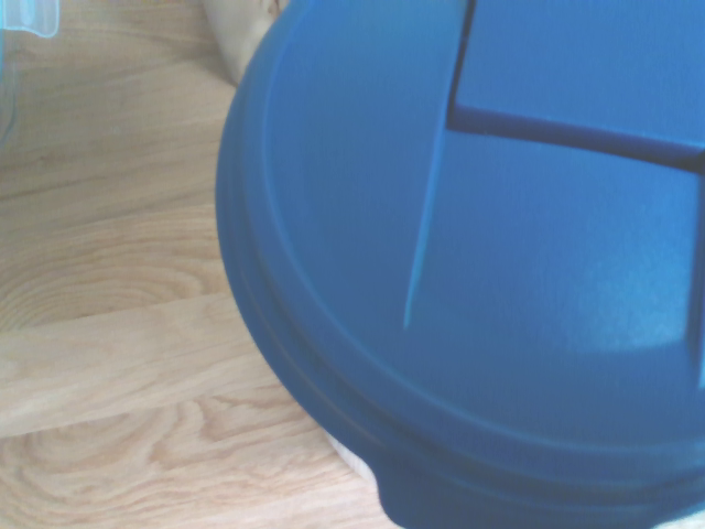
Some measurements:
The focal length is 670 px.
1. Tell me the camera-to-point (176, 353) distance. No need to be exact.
13 inches
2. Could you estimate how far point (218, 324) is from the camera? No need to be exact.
13 inches
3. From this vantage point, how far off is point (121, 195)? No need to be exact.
14 inches
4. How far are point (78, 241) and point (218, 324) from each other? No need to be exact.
3 inches
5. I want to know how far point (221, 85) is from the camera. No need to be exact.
15 inches
